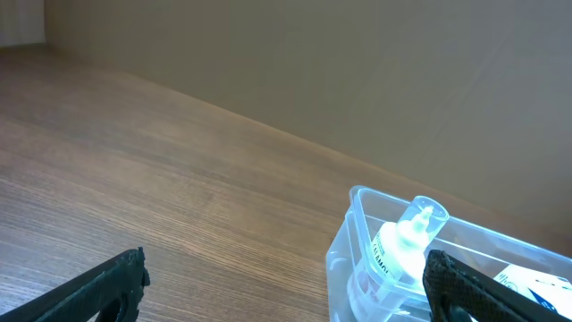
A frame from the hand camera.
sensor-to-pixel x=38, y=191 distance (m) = 0.287
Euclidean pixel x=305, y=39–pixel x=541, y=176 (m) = 0.574
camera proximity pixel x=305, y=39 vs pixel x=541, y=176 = pixel x=305, y=39
